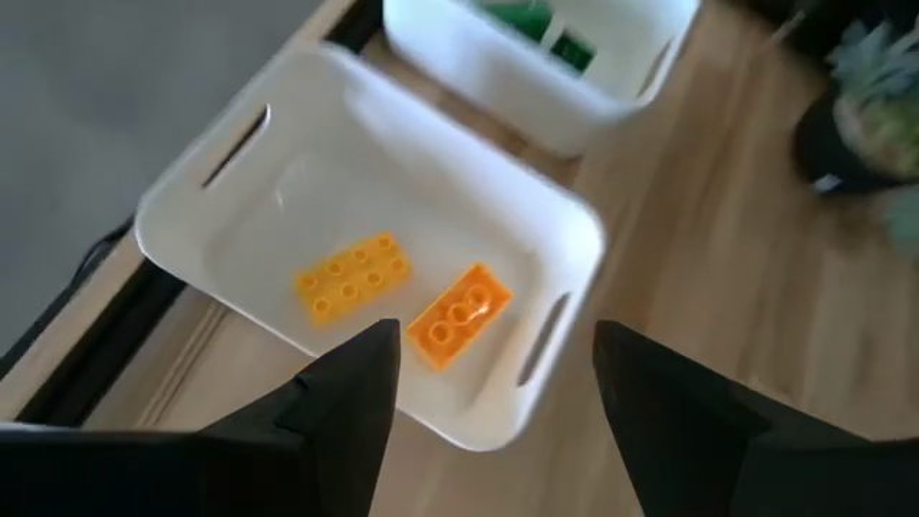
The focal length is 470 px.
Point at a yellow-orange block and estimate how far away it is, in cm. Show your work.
Location: (342, 282)
Endpoints: (303, 304), (402, 253)
Size in pixels = sqrt((402 - 303)**2 + (304 - 253)**2) = 111 px
Physical size ~ 6.3 cm
Distance = focal length * physical size / size in pixels = 470 * 6.3 / 111 = 26.7 cm
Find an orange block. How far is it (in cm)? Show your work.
Location: (467, 308)
Endpoints: (421, 353), (495, 279)
Size in pixels = sqrt((495 - 421)**2 + (353 - 279)**2) = 105 px
Physical size ~ 6.2 cm
Distance = focal length * physical size / size in pixels = 470 * 6.2 / 105 = 27.8 cm
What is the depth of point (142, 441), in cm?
3.4
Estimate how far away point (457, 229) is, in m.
0.309
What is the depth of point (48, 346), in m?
0.234
